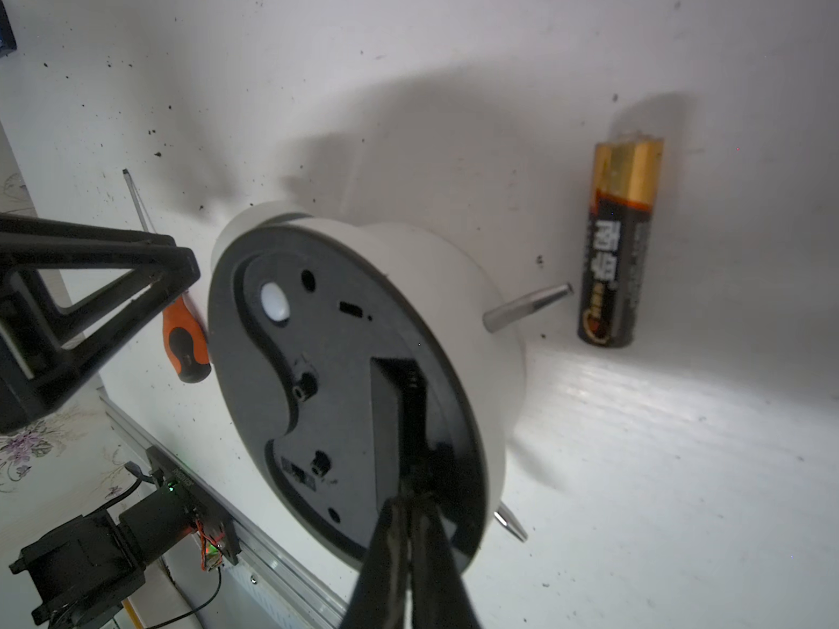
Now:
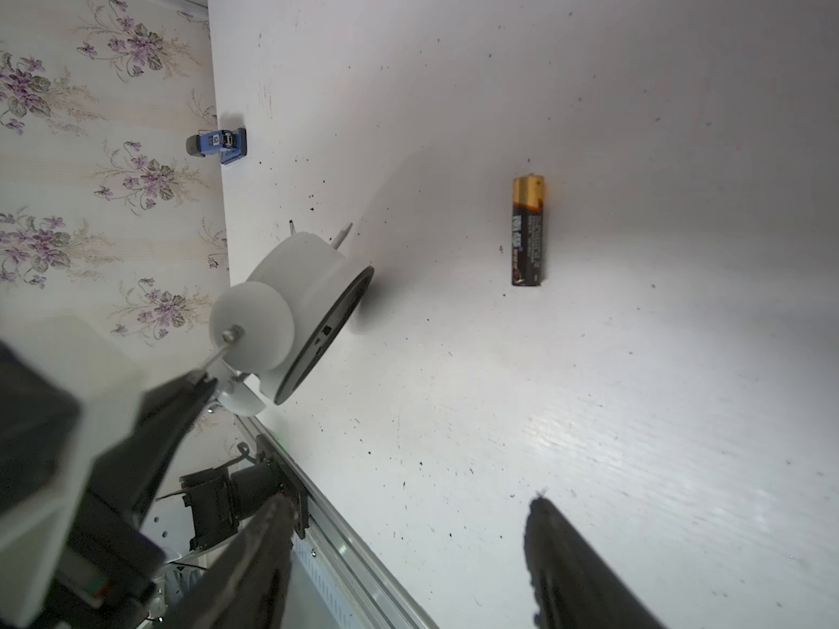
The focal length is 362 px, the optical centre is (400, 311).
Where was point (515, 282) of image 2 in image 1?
[589, 337]
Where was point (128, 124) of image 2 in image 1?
out of view
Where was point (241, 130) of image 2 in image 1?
out of view
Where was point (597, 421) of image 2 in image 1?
[709, 534]
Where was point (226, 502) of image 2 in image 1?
[120, 558]
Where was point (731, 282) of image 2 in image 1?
out of view
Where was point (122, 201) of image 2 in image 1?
out of view
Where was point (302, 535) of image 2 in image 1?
[234, 560]
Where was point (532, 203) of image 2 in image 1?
[638, 195]
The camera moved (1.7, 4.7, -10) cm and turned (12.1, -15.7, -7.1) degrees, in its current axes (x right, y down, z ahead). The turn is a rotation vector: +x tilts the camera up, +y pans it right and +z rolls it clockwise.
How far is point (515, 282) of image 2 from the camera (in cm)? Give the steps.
Match in image 1: (589, 337)
Lens distortion: small
With the camera's turn undone = (589, 337) rotated by (-12.1, 15.7, 7.1) degrees = (745, 469)
Shift in x = 745 - 515 = 230 px
Pixels from centre = 745 - 400 = 345 px
Depth = (focal length · move right - pixels from centre · move ahead) / shift = (362 · 1.7 - 345 · (-10)) / 230 = (615.4 - (-3450)) / 230 = 4065.4 / 230 = 17.7 cm
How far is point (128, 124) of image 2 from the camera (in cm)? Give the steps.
Match in image 1: out of view, so can't triangulate
Depth ≈ 65.4 cm
